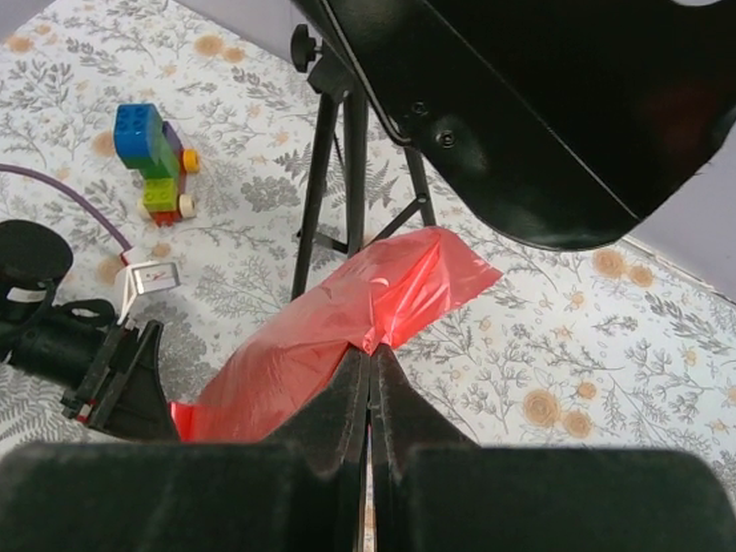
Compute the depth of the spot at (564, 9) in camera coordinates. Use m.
about 0.130 meters
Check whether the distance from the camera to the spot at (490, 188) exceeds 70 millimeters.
yes
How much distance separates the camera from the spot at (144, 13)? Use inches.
about 30.0 inches
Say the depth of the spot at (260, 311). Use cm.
about 58.3 centimeters
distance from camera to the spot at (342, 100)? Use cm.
about 32.9 centimeters
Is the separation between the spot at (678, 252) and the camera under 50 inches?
yes
